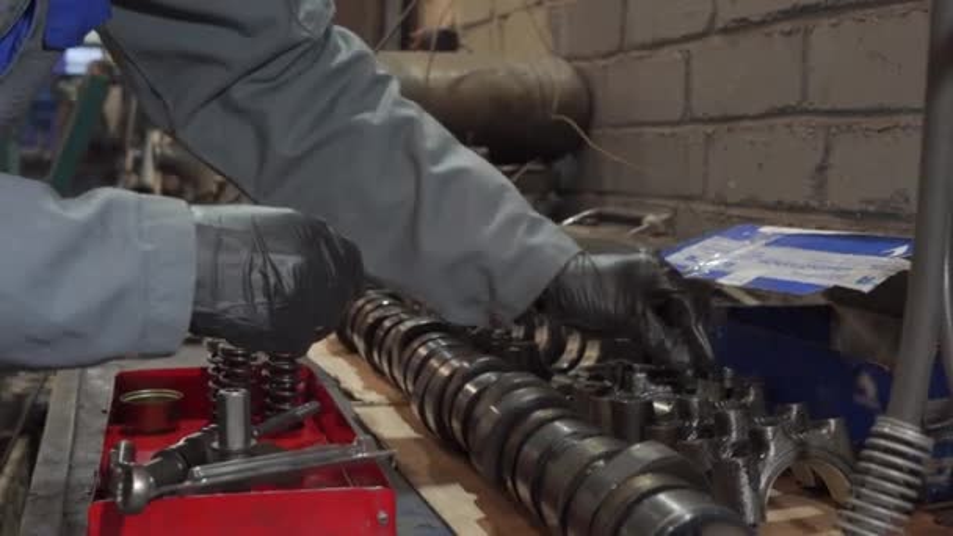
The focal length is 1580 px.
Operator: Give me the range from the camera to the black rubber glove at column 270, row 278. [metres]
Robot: I'd say 0.99 metres.
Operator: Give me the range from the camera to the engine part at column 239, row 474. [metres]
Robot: I'd say 0.96 metres.
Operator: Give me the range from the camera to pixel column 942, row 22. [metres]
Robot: I'd say 0.92 metres.
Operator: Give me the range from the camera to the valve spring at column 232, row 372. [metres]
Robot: I'd say 1.19 metres.
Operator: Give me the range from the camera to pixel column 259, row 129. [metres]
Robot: I'd say 1.23 metres.
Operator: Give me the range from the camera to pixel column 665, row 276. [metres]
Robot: I'd say 1.25 metres.
